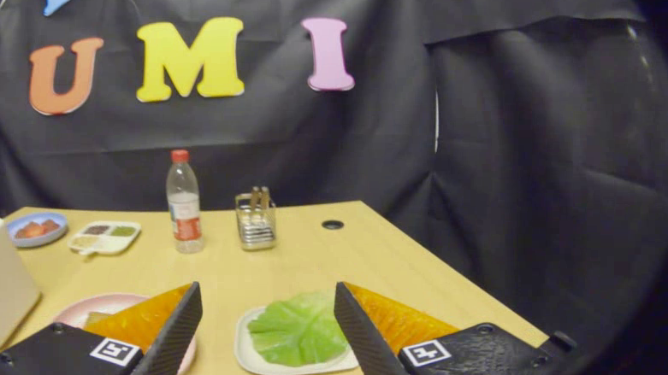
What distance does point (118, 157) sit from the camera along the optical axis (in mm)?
677

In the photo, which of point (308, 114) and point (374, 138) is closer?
point (308, 114)

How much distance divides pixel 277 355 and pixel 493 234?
0.77m

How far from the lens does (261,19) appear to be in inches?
28.91

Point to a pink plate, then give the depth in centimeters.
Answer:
(101, 307), 24.8 centimeters

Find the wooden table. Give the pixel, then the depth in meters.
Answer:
(238,261), 0.490 meters

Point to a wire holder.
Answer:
(256, 221)

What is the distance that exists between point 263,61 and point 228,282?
2.466 feet

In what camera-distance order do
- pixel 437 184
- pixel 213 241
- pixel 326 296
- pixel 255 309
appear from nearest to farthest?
pixel 255 309 → pixel 326 296 → pixel 213 241 → pixel 437 184

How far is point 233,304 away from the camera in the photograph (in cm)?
36.4

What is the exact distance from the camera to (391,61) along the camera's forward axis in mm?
902

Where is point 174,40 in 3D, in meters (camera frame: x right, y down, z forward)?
(-0.493, -0.543, 0.651)

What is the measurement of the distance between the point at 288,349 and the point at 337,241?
344 mm

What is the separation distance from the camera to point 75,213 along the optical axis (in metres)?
0.55

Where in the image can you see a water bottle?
(185,202)

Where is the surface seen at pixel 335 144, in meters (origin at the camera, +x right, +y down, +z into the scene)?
(0.008, -0.170, 0.954)

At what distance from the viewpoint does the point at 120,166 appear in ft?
2.25

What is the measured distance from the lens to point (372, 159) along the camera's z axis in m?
0.99

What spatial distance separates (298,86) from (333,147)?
267 mm

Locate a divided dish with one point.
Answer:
(105,237)

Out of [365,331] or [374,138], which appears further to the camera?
[374,138]

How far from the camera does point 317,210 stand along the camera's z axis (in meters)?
0.78

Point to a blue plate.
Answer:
[36,227]
